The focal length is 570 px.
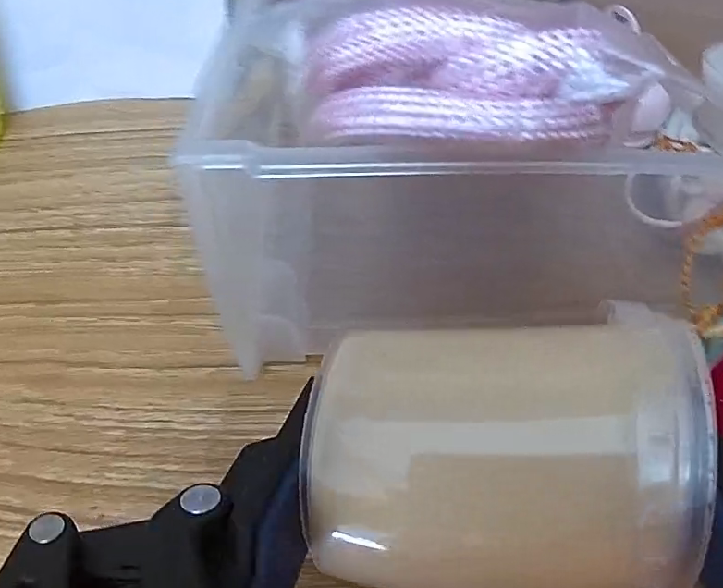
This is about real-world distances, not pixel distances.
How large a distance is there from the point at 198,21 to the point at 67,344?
0.451 ft

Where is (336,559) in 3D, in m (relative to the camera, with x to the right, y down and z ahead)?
(-0.006, 0.045, 0.090)

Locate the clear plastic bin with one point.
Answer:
(462, 237)

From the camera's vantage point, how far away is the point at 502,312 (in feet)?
0.476

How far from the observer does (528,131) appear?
3.48 inches

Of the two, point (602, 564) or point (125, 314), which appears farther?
point (125, 314)

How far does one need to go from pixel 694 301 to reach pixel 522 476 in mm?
105

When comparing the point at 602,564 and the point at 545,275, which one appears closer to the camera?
the point at 602,564

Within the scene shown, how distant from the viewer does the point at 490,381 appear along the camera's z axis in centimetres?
8.8

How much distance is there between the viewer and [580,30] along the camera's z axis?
0.276ft

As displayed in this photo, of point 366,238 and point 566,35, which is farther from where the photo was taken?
point 366,238

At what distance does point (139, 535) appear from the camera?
8.0 cm

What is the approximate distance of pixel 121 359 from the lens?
16.0 cm

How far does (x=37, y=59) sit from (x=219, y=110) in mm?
188

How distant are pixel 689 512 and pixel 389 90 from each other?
0.278ft

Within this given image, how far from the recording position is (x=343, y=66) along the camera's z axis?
0.097 metres

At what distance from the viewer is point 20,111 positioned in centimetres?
23.9

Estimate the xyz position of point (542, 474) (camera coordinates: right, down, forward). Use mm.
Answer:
(26, 27, 78)
